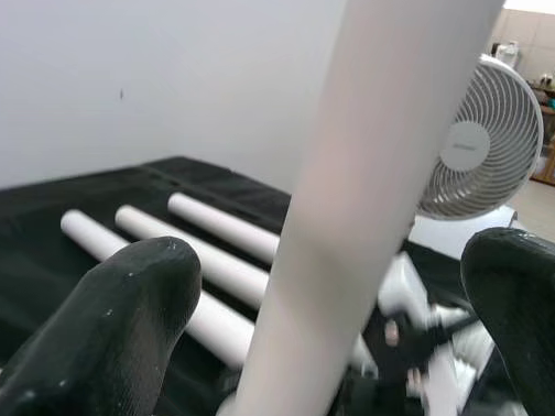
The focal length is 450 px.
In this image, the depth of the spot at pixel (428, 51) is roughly 0.121m.
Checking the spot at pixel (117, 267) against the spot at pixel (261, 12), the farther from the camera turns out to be the spot at pixel (261, 12).
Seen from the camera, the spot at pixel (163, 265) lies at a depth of 0.082m.
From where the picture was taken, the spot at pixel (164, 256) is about 0.085m away.
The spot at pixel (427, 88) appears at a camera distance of 0.125m.
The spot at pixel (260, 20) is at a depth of 0.865m.
